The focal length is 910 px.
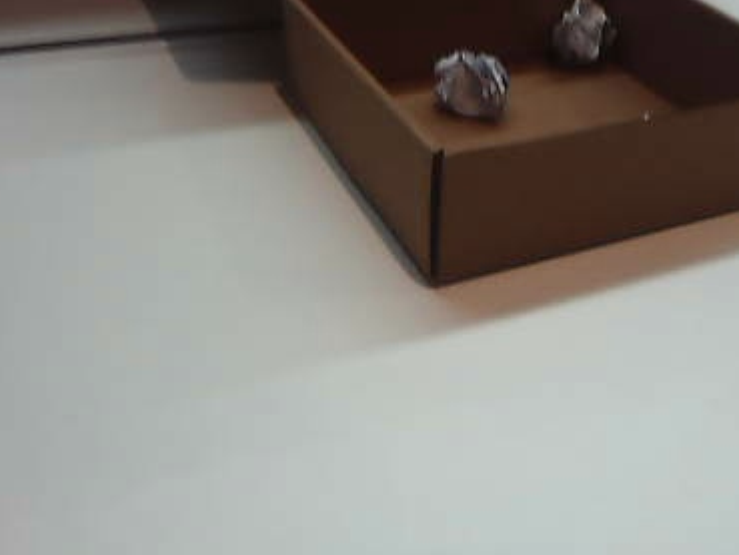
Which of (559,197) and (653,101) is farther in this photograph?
(653,101)

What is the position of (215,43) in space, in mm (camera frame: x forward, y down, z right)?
(577, -144, -94)

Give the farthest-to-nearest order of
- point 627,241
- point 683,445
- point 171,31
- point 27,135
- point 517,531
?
point 171,31
point 27,135
point 627,241
point 683,445
point 517,531

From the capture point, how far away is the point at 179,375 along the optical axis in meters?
0.343

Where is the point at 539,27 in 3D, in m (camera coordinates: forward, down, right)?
(0.547, -0.152, 0.103)

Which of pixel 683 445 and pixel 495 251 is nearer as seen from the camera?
pixel 683 445

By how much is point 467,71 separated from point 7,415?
283 millimetres

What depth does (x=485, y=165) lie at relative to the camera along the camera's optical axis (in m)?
0.353

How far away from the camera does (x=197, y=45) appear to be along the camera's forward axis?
57.6 cm

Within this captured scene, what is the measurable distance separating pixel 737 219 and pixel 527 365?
152 millimetres

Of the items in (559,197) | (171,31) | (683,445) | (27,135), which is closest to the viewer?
(683,445)

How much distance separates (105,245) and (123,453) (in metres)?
0.124

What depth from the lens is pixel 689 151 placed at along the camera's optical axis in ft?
1.275

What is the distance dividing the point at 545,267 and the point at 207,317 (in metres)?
0.144

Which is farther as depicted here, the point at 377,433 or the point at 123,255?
the point at 123,255

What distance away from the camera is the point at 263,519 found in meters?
0.290

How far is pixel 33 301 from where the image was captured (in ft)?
1.243

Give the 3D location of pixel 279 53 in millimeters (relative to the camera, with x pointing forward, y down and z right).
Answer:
(566, -137, -54)

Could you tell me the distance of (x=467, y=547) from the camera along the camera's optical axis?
0.914 feet

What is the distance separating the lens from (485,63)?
0.481 metres

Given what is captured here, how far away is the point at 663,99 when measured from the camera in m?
0.517

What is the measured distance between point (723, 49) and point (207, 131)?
274 millimetres

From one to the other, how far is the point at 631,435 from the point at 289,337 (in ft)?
0.445
